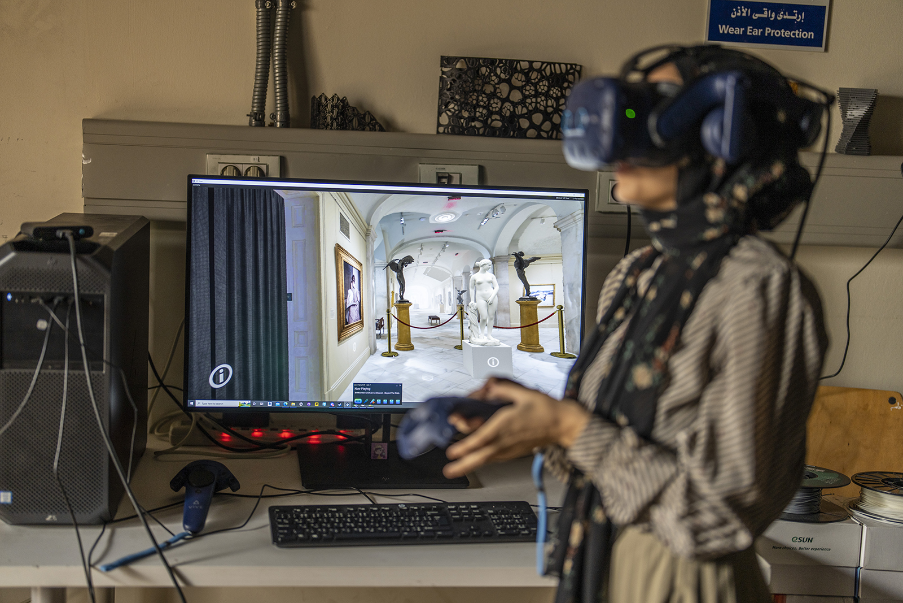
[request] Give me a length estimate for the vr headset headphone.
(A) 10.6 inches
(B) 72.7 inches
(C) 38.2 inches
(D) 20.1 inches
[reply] (A)
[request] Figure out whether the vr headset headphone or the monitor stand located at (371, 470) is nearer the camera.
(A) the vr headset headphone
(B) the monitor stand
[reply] (A)
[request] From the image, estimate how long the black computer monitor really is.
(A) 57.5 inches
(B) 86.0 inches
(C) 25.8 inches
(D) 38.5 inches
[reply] (C)
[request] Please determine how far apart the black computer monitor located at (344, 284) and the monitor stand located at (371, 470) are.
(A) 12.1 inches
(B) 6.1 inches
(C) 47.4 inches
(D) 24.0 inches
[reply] (A)
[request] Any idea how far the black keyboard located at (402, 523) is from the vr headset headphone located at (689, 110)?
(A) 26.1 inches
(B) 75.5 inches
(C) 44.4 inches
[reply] (A)
